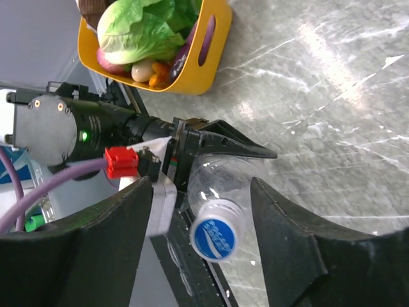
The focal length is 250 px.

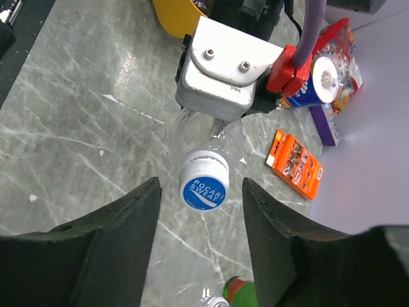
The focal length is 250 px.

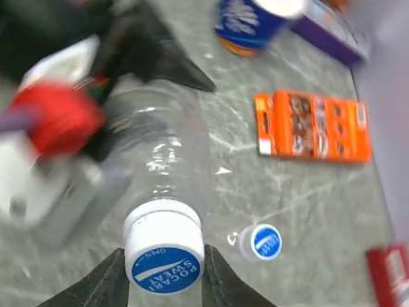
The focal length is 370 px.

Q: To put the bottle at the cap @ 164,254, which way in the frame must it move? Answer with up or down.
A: down
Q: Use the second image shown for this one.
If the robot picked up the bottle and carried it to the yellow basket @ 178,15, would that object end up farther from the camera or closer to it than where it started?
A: farther
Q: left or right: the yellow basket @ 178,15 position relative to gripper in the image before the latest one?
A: left
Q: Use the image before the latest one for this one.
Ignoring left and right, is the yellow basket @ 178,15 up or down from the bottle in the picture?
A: up
